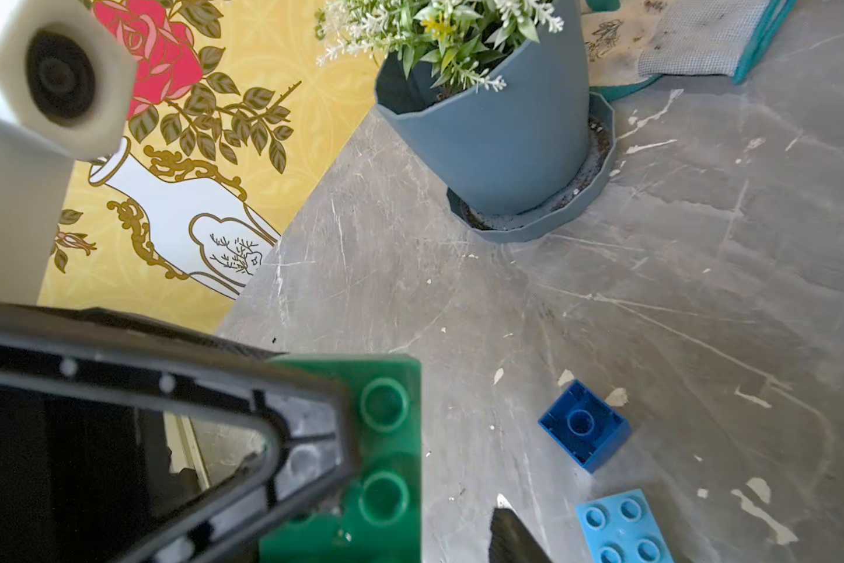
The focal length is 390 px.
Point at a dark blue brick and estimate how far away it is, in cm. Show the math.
Location: (580, 420)
Edge pixels: (563, 447), (606, 404)
Size in the image = sqrt((606 - 563)^2 + (447 - 404)^2) = 61 px
Physical size: about 3.0 cm
Depth = focal length * physical size / size in the image = 390 * 3.0 / 61 = 19.2 cm
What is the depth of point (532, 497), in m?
0.23
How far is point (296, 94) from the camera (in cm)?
52.5
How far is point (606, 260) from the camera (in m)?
0.26
